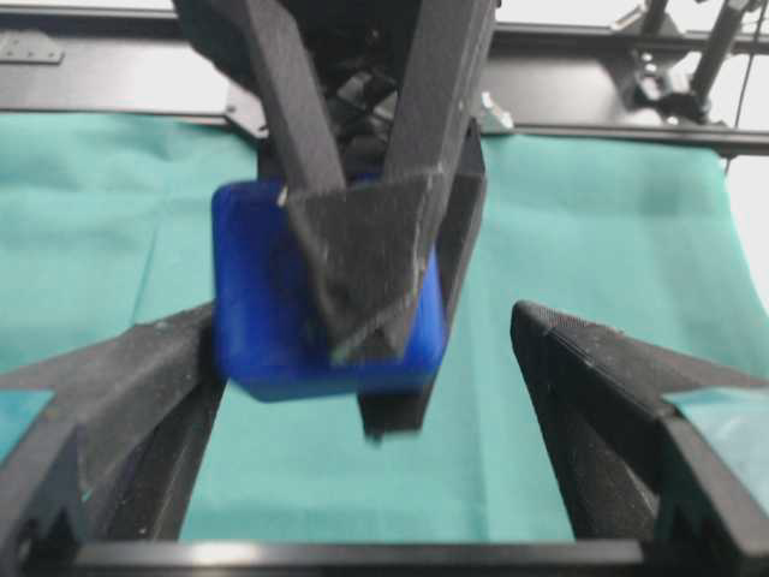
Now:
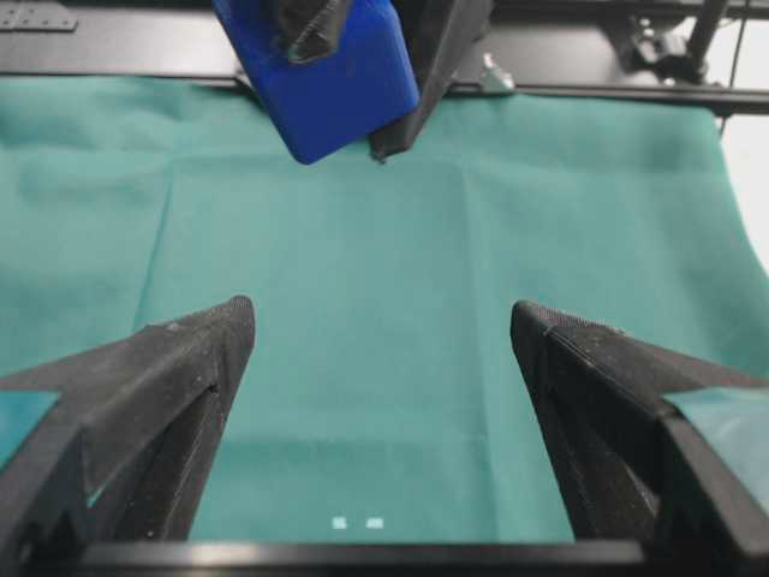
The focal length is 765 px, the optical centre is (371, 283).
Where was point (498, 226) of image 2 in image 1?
[496, 275]
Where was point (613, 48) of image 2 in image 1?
[614, 85]
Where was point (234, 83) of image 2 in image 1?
[224, 121]
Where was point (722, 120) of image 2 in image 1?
[727, 162]
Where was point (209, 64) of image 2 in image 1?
[199, 101]
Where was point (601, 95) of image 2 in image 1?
[602, 135]
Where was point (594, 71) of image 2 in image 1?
[595, 110]
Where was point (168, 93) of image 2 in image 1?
[156, 131]
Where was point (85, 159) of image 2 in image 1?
[68, 201]
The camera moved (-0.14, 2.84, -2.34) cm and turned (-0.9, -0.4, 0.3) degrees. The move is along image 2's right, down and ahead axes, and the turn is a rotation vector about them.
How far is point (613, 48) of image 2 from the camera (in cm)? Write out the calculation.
In image 1: (614, 85)
Lens distortion: small
With the camera's turn undone = (614, 85) rotated by (0.9, 0.4, -0.3) degrees = (620, 70)
Shift in y = 70 − 48 = 22 px
Pixels from centre = 70 − 283 = -213 px
Depth = (focal length × move down − pixels from centre × move ahead) ÷ shift = (765 × 2.84 − (-213) × (-2.34)) ÷ 22 = (2172.6 − 498.42) ÷ 22 = 1674.18 ÷ 22 = 76.1 cm
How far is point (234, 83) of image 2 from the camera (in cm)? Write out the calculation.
In image 1: (224, 121)
Lens distortion: small
With the camera's turn undone = (224, 121) rotated by (0.9, 0.4, -0.3) degrees = (228, 109)
Shift in y = 109 − 83 = 26 px
Pixels from centre = 109 − 283 = -174 px
Depth = (focal length × move down − pixels from centre × move ahead) ÷ shift = (765 × 2.84 − (-174) × (-2.34)) ÷ 26 = (2172.6 − 407.16) ÷ 26 = 1765.44 ÷ 26 = 67.9 cm
